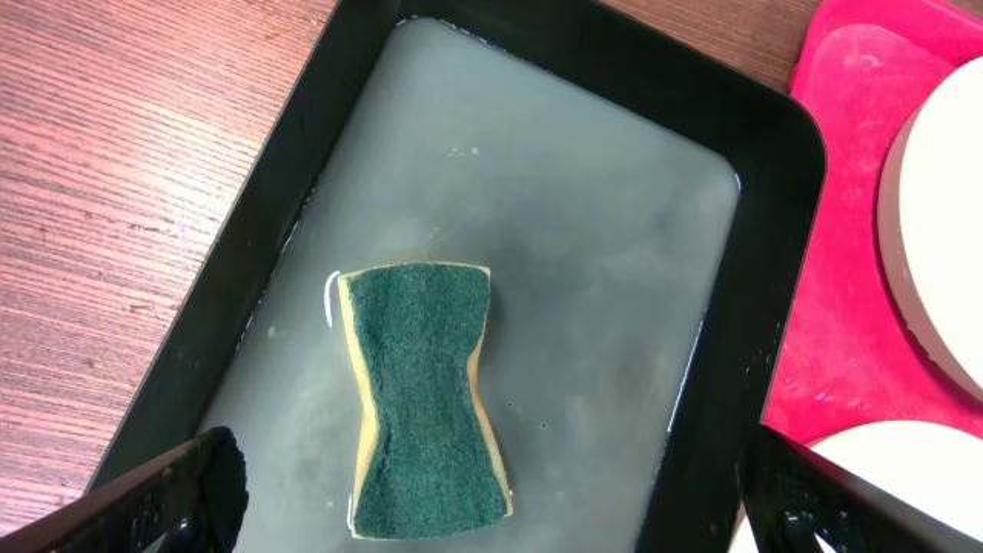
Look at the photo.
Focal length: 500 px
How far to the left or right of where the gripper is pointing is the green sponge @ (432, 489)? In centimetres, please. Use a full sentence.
Taken left-right from the claw, the green sponge @ (432, 489) is located 1.8 centimetres left.
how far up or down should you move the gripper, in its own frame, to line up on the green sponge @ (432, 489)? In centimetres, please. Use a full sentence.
The gripper's vertical error to the green sponge @ (432, 489), expressed in its own frame, is 5.9 centimetres down.
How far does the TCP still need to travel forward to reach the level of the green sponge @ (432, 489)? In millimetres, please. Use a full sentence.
The axial distance from the jaws to the green sponge @ (432, 489) is 42 millimetres.
